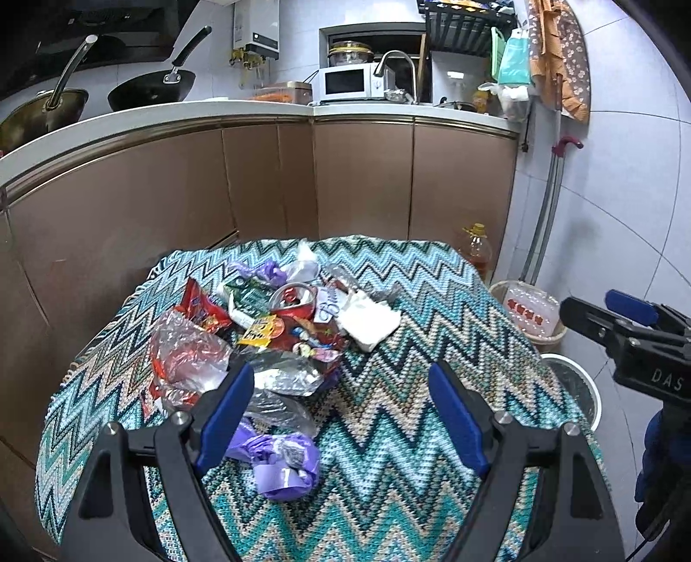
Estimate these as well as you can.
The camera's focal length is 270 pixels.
(1) Depth ordering question: the white napkin at x=367, y=320 in front of the purple bag at x=281, y=463 relative to the camera?
Solution: No.
(2) how much further back is the red can at x=293, y=302 compared to the surface at x=169, y=433
Solution: My estimate is 22.5 cm.
(3) Depth estimate for the zigzag-patterned table cloth at x=388, y=432, please.
Solution: Estimated at 19.6 cm.
(4) Distance, the red can at x=293, y=302 to the purple bag at x=281, y=463?
Solution: About 17.9 cm, straight-line.
